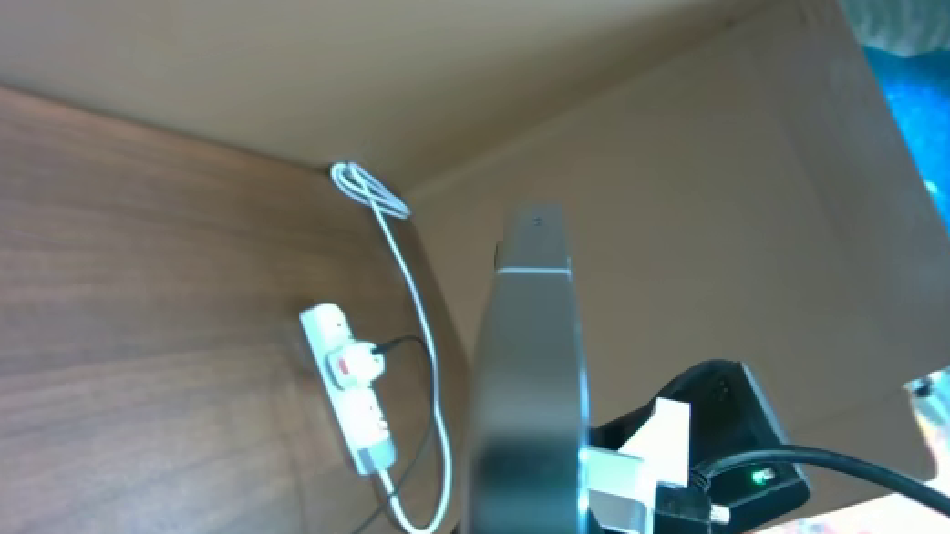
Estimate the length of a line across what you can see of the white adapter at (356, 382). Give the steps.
Real size ≈ 20.6 cm
Edge pixels: (328, 303), (387, 468)
Size in pixels = √((387 − 328)² + (468 − 303)²) = 175 px
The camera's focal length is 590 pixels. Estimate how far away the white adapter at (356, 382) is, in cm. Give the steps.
Distance = focal length × real size ÷ size in pixels = 590 × 20.6 ÷ 175 = 69.5 cm
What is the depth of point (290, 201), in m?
0.748
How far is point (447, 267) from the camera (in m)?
1.078
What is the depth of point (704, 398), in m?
0.247
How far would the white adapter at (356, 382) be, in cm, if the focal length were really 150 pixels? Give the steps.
Distance = focal length × real size ÷ size in pixels = 150 × 20.6 ÷ 175 = 17.7 cm
